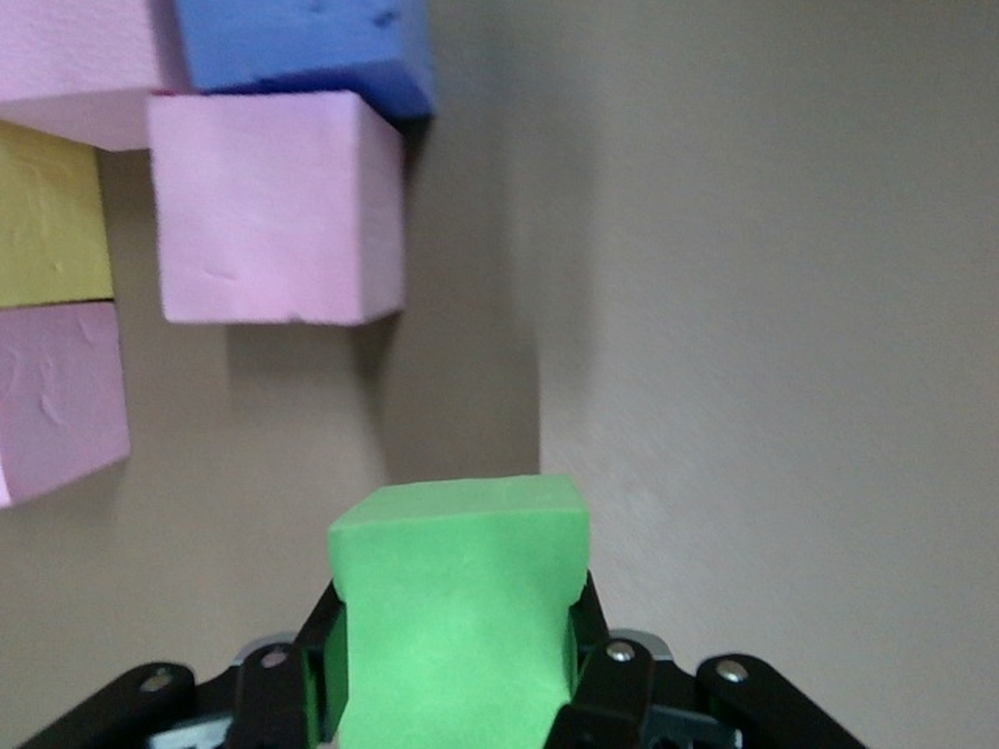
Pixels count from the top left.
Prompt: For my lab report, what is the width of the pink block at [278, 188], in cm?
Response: Approx. 8 centimetres.

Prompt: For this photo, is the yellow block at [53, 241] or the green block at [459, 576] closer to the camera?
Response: The green block.

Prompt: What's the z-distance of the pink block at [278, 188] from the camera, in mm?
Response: Approx. 170 millimetres.

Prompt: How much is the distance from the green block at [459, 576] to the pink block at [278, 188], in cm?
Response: Approx. 12 centimetres.

